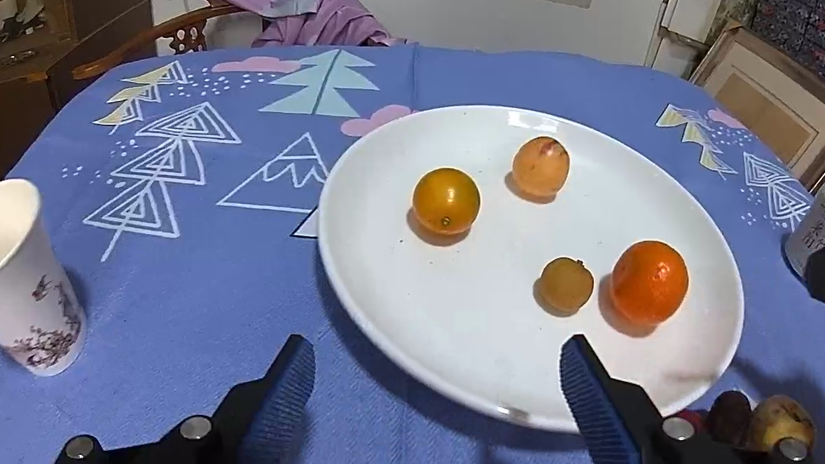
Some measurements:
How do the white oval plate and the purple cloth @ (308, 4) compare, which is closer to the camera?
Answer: the white oval plate
